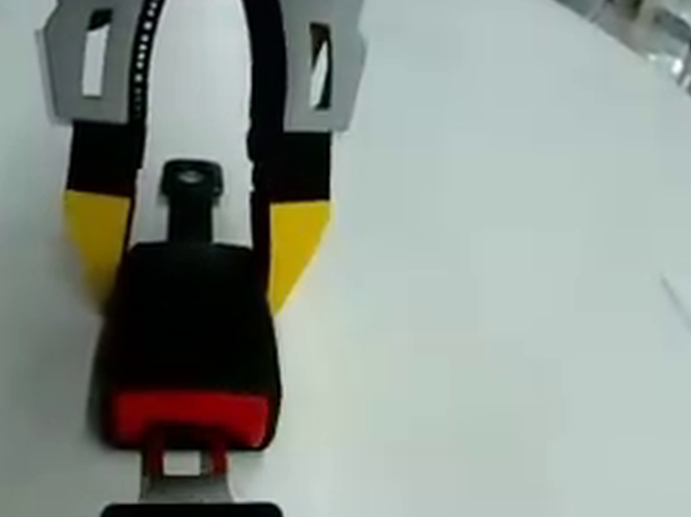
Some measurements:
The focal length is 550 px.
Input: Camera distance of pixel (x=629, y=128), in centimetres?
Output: Approximately 53 cm
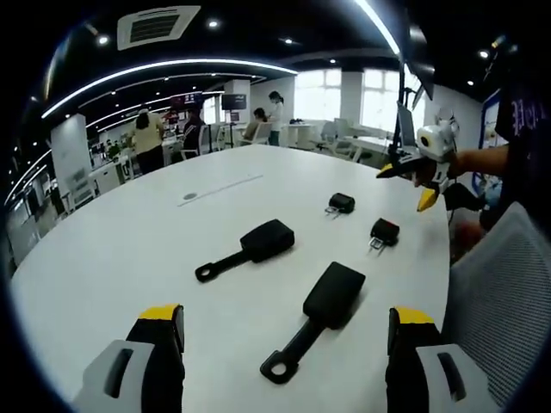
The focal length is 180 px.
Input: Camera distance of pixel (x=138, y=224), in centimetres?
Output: Approximately 36 cm
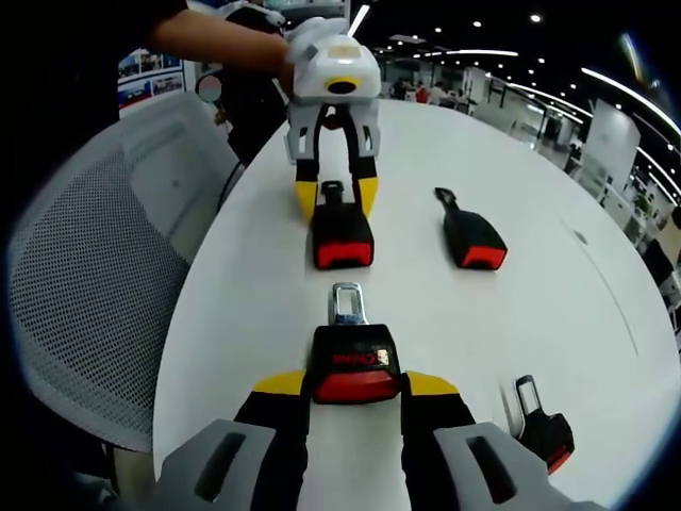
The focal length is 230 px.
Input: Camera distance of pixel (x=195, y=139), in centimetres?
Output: Approximately 28 cm
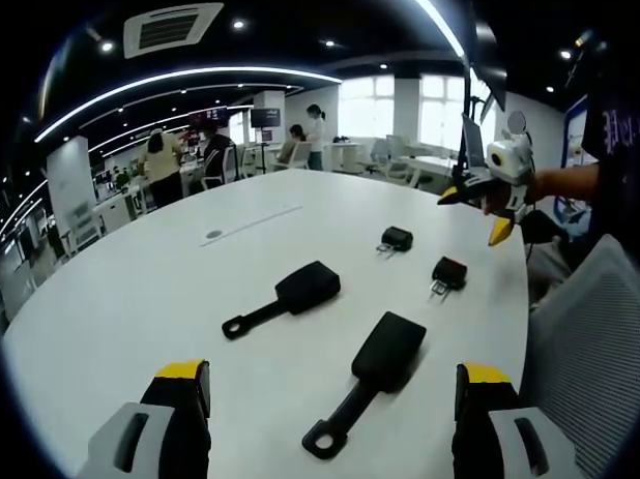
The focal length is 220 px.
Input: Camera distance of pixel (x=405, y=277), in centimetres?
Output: Approximately 31 cm
